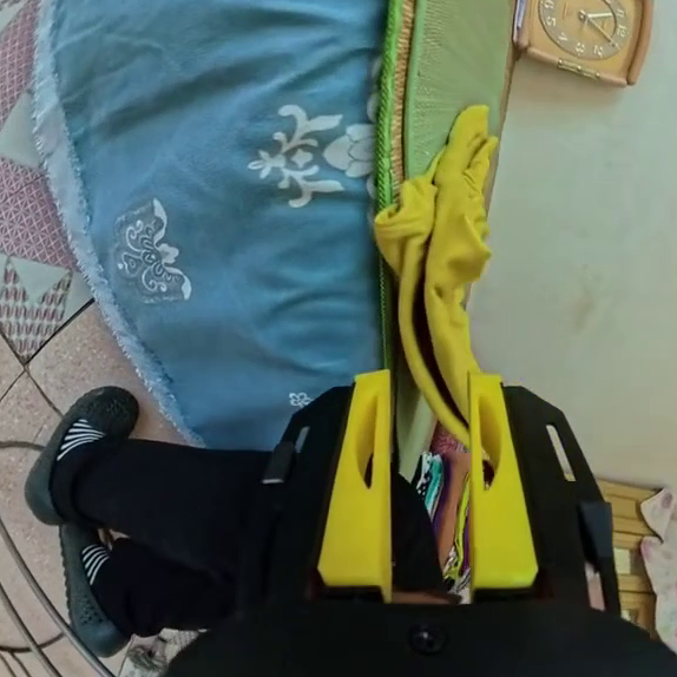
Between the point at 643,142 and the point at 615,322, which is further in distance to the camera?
the point at 615,322

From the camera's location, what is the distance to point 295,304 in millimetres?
249

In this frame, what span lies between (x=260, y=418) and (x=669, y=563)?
94.71 inches

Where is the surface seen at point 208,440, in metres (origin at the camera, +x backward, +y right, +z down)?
(-0.502, -0.213, 0.152)

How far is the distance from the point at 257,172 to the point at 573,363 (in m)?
1.550

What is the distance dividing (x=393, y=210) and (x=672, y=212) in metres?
1.238

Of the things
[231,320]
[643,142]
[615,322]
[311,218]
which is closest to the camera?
[311,218]

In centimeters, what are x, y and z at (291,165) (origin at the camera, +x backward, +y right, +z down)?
(-18.4, -3.1, -10.0)

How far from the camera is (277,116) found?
16.3 cm

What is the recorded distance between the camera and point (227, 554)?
0.310 metres

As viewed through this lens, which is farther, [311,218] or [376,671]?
[311,218]

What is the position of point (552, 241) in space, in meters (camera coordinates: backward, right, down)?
(-1.021, 0.752, -0.387)

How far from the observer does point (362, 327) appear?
0.838 ft

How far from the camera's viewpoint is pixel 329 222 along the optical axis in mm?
206

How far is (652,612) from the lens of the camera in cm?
80.4

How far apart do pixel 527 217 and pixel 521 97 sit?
0.431 meters

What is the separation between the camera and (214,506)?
0.334 metres

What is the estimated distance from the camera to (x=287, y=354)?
11.18 inches

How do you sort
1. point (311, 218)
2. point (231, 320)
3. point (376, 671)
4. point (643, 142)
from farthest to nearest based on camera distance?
point (643, 142) → point (231, 320) → point (311, 218) → point (376, 671)

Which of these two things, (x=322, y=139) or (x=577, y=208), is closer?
(x=322, y=139)

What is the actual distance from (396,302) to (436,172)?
0.125m

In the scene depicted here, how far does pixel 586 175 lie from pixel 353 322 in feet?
3.644

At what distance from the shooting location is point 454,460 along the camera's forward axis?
3.369 feet
